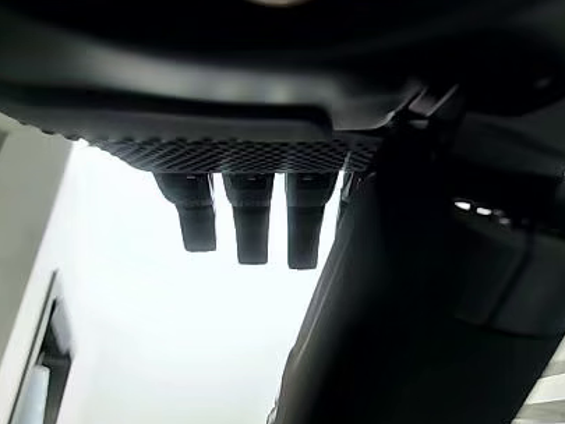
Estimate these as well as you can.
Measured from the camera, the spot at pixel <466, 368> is 7 cm away.
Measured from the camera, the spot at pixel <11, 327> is 30 cm away.
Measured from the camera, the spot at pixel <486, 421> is 7 cm away.
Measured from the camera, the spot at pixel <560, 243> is 6 cm away.
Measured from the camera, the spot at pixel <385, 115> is 7 cm away.
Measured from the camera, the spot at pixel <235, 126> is 7 cm away.
